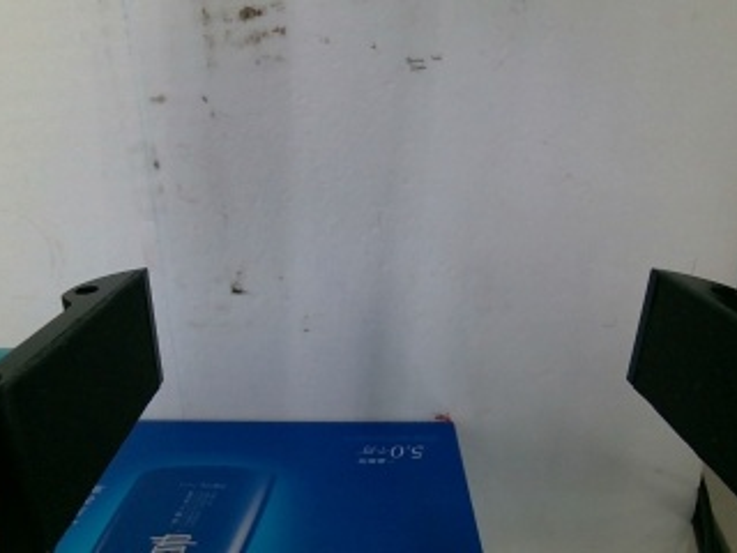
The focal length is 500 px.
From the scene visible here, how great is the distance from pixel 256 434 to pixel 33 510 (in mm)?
227

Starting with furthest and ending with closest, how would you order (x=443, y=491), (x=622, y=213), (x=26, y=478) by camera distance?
(x=622, y=213) > (x=443, y=491) > (x=26, y=478)

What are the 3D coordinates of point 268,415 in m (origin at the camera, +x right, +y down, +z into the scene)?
(-0.059, 0.082, 0.291)

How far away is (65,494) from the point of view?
2.71 inches

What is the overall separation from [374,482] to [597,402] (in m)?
0.136

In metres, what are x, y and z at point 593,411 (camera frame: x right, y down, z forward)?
(0.126, 0.076, 0.285)

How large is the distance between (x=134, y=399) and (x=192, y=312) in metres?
0.193

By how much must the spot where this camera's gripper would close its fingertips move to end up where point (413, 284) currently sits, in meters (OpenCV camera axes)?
(0.018, -0.003, 0.153)

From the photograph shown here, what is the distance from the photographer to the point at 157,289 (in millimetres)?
271

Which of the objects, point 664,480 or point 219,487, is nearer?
point 219,487

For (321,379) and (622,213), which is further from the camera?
(321,379)

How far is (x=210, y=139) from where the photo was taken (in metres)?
0.247

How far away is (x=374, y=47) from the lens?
234 millimetres

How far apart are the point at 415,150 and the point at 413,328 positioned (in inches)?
3.69

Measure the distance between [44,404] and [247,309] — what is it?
0.686 feet

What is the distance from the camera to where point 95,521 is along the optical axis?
0.218 metres

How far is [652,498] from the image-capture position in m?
0.301

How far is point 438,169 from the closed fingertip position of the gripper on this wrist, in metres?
0.151

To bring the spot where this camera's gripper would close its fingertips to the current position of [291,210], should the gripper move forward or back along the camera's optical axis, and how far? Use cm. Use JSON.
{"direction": "forward", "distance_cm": 14.3}

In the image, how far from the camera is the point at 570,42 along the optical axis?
23.2 cm

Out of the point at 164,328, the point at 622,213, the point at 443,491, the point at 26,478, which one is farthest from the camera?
the point at 164,328

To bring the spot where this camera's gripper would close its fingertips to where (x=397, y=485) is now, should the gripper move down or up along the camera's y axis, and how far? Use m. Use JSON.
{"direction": "down", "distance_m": 0.091}

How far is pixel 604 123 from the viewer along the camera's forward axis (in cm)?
24.1

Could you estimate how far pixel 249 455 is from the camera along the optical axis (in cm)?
26.3

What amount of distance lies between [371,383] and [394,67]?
16.6 cm

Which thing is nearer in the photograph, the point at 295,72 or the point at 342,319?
the point at 295,72

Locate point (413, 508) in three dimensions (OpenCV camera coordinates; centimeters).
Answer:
(2.0, 10.3, 22.3)
